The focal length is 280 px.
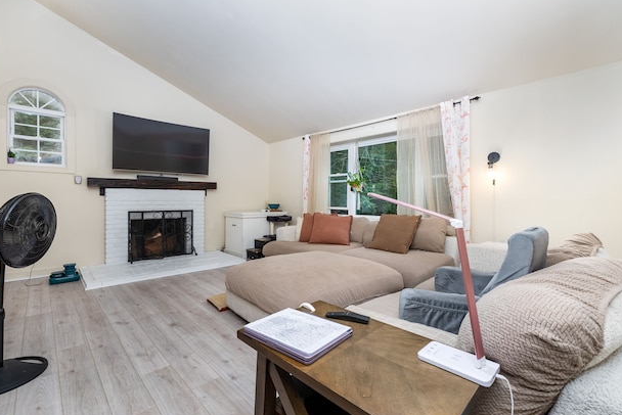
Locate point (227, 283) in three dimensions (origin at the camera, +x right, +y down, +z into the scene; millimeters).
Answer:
(-744, 680, 2539)

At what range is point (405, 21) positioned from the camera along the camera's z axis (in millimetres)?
2435

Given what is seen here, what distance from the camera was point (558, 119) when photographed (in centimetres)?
261

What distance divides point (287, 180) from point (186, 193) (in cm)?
179

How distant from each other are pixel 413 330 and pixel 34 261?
7.32ft

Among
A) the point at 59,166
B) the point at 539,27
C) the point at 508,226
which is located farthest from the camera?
the point at 59,166

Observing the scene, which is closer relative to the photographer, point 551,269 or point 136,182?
point 551,269

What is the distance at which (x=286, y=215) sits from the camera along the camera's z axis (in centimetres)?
535

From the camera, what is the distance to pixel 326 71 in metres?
3.33

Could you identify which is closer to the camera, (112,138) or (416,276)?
(416,276)

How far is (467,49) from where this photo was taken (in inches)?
100

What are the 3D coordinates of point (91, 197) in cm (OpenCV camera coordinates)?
(-306, -14, 398)

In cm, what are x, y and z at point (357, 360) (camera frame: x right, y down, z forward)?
(13, 43, 80)

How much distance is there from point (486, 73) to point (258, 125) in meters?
3.61

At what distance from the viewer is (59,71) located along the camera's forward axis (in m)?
3.73

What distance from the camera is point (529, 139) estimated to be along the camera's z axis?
279 cm

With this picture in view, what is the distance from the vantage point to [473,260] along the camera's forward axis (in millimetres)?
2615

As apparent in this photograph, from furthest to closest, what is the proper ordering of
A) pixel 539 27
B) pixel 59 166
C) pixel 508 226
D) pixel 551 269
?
1. pixel 59 166
2. pixel 508 226
3. pixel 539 27
4. pixel 551 269

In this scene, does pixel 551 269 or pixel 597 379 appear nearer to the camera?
pixel 597 379

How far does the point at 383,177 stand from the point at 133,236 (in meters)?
3.80

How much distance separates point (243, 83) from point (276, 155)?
182cm

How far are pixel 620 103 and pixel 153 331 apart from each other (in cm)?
423

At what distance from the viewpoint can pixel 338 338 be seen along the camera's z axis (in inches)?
35.3
